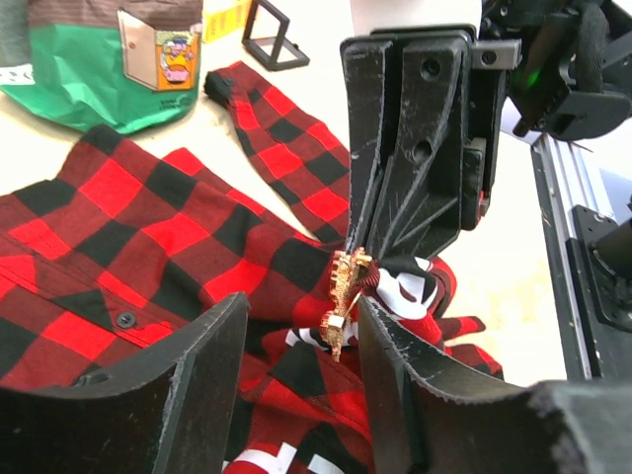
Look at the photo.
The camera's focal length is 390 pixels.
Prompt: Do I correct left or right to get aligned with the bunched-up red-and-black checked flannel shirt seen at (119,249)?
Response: left

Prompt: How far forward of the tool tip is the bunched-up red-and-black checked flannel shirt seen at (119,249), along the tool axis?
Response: around 11.4 cm

